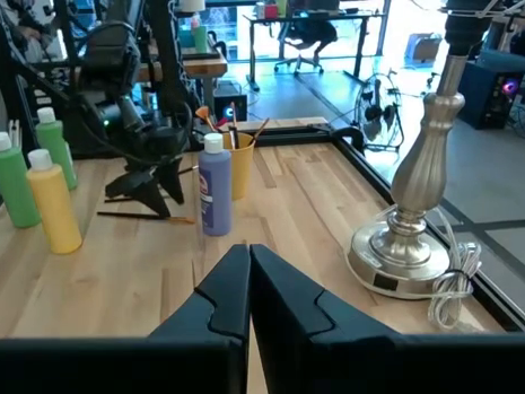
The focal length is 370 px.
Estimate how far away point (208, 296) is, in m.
0.07
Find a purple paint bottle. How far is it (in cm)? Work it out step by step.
Location: (216, 158)
Opposite edges: (200, 184), (231, 184)
Size in pixels = 231 - 200 = 31 px
Actual size ≈ 4.6 cm
Depth = focal length · actual size / size in pixels = 370 · 4.6 / 31 = 54.9 cm
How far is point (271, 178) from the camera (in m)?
0.76
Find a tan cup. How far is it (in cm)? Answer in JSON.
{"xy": [243, 152], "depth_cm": 63.8}
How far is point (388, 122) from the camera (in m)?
2.63
